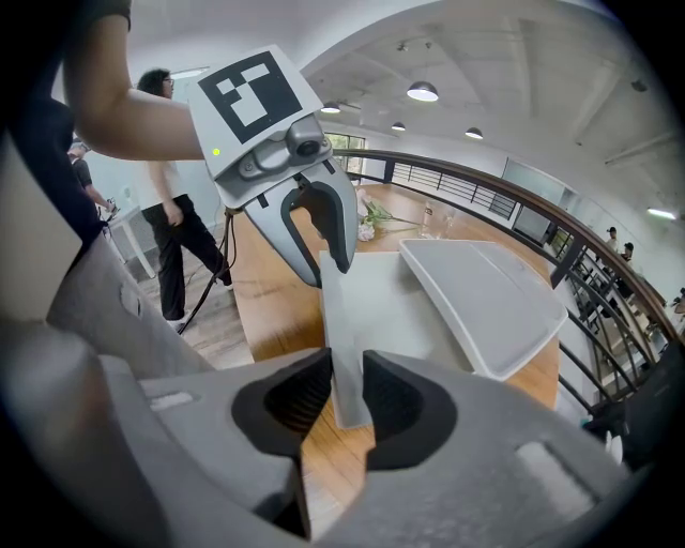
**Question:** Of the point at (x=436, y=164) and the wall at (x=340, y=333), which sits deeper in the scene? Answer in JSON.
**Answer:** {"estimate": "point at (x=436, y=164)"}

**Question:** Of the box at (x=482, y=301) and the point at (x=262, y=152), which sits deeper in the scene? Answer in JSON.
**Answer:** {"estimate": "box at (x=482, y=301)"}

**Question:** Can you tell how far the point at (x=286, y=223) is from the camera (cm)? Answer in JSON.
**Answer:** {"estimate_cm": 13.0}

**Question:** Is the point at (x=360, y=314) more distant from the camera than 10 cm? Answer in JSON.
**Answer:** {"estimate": true}

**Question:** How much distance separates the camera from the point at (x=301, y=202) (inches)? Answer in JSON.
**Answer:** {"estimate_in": 6.6}

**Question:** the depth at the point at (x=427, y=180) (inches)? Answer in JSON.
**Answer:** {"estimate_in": 202.5}

